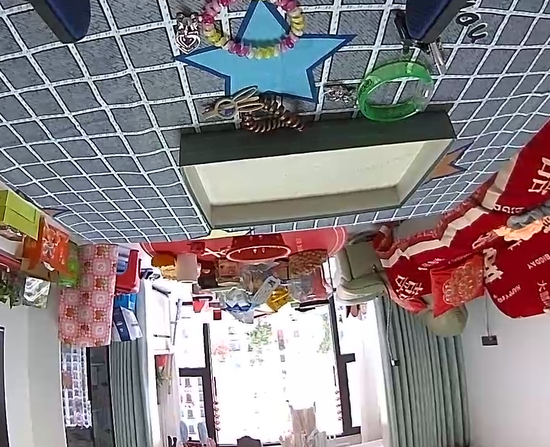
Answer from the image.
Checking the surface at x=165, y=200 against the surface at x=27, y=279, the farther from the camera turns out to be the surface at x=27, y=279.
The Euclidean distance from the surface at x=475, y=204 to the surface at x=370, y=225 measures 1.42 metres.
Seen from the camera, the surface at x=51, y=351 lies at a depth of 2.38 metres.
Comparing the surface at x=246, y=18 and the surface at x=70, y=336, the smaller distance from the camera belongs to the surface at x=246, y=18.
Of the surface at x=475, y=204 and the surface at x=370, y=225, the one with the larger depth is the surface at x=370, y=225.
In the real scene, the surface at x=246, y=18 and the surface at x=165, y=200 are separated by 0.34 metres, point to point.
